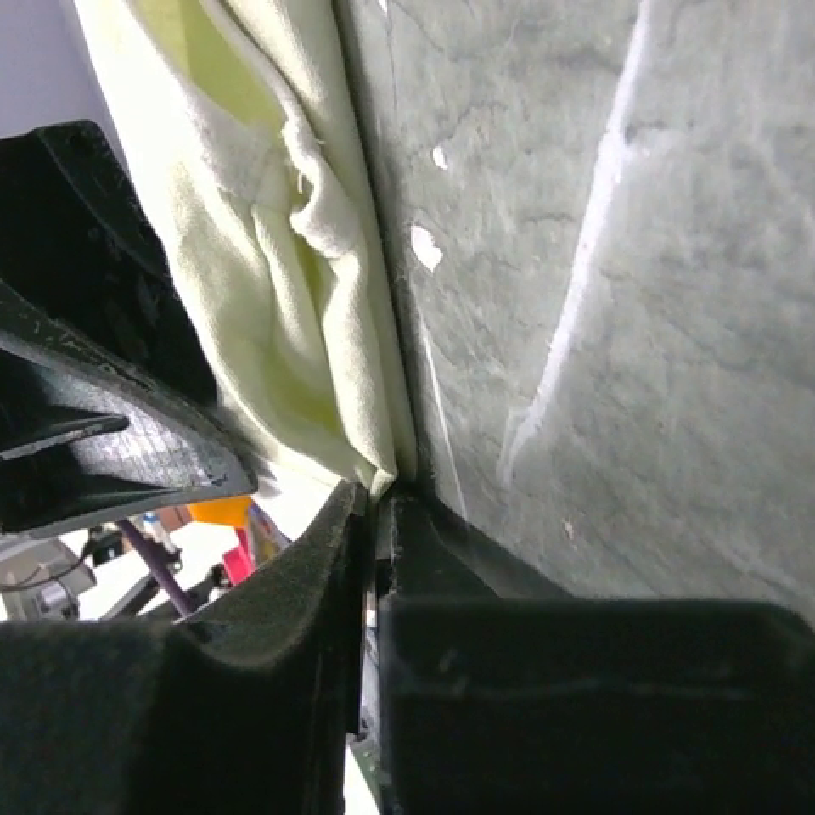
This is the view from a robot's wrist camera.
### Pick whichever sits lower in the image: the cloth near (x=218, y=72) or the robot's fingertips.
the robot's fingertips

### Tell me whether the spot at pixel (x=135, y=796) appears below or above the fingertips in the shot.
below

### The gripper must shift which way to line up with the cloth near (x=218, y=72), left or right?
left

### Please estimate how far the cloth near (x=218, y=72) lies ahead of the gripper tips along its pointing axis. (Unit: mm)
about 20mm

